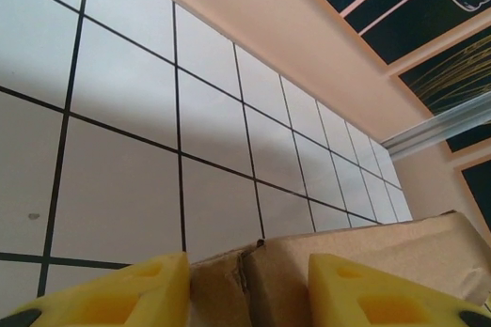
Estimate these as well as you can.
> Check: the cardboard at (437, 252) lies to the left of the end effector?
nope
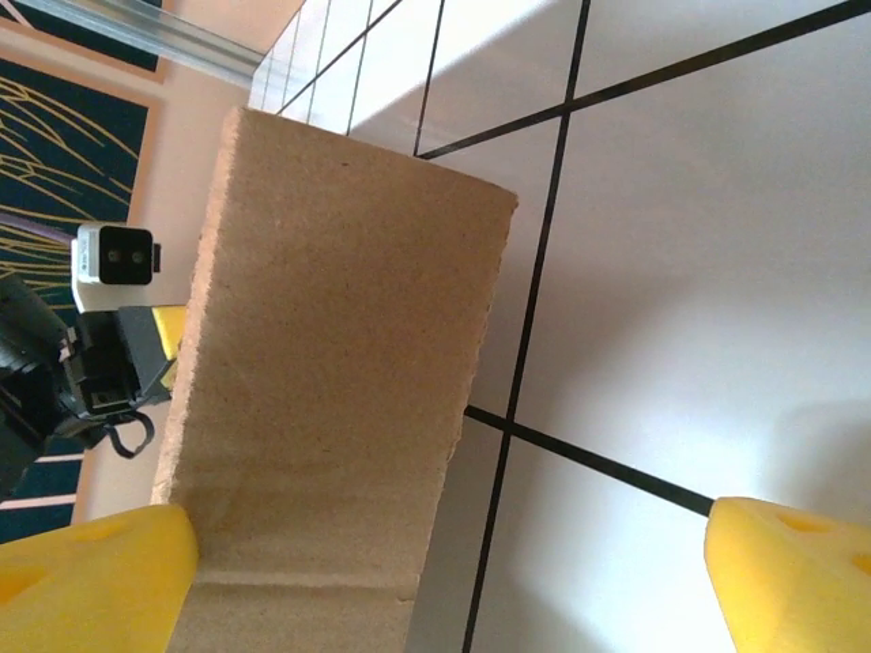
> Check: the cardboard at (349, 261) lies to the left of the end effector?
yep
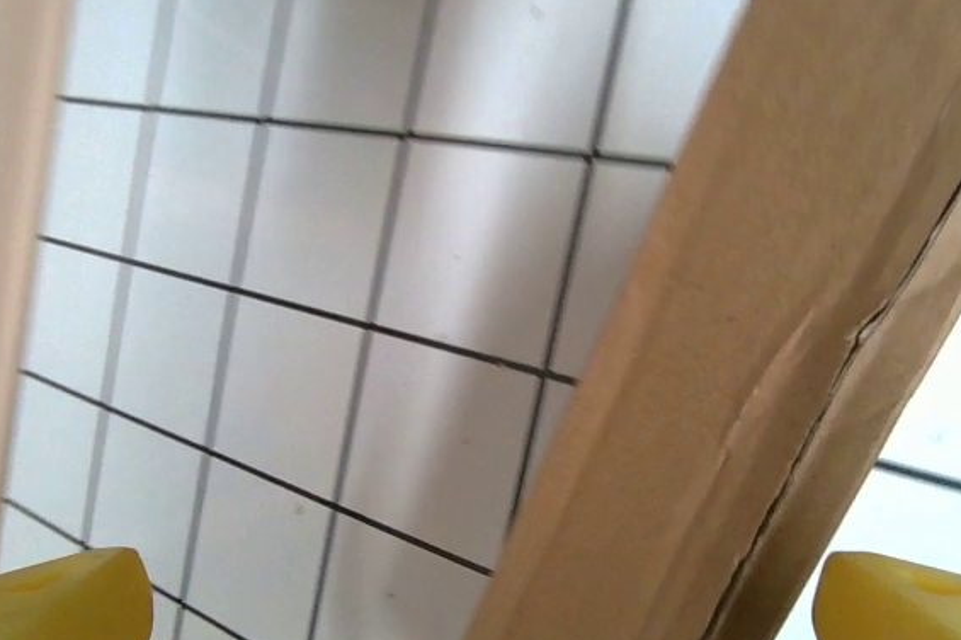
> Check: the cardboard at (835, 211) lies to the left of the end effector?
nope
